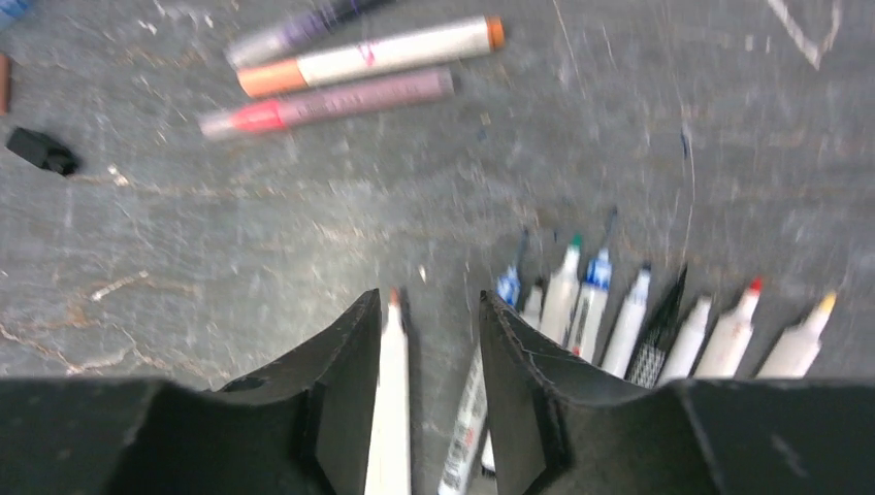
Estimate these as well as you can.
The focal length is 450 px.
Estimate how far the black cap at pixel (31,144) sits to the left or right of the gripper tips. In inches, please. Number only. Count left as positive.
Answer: 7.9
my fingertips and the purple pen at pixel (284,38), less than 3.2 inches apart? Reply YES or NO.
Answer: NO
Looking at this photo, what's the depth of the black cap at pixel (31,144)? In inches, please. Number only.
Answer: 8.7
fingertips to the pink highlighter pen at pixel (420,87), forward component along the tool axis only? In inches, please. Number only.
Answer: 3.9
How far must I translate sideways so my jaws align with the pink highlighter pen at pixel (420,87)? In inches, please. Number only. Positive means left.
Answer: 0.2
